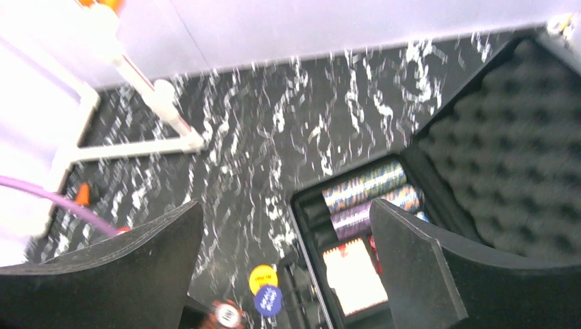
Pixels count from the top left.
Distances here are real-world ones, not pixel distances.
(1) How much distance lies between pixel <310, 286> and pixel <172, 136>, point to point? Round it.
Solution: It comes to 47 centimeters.
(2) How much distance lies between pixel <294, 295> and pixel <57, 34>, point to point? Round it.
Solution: It comes to 79 centimeters.
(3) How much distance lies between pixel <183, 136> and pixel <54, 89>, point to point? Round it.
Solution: It comes to 45 centimeters.
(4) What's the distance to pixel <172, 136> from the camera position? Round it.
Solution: About 70 centimeters from the camera.
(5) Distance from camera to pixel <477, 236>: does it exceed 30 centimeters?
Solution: yes
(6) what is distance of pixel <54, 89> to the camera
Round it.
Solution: That's 77 centimeters.
